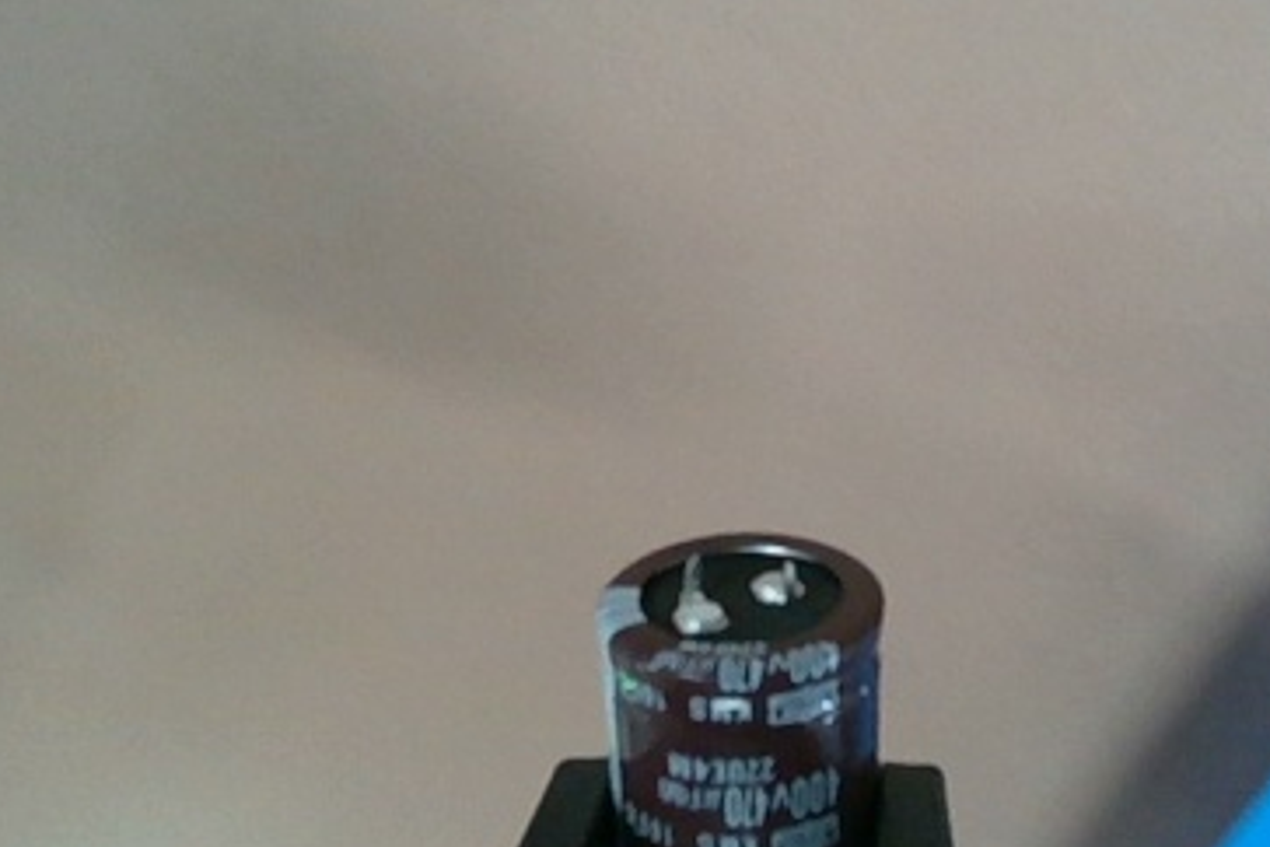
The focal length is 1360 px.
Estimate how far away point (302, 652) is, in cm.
33.0
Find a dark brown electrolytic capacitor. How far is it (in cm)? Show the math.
Position in the image: (739, 733)
Endpoints: (614, 780), (876, 780)
Size in the image = 876 - 614 = 262 px
Real size: about 2.8 cm
Distance from the camera = focal length * real size / size in the image = 1360 * 2.8 / 262 = 14.5 cm
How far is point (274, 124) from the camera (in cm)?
28.9
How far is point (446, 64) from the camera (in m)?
0.28
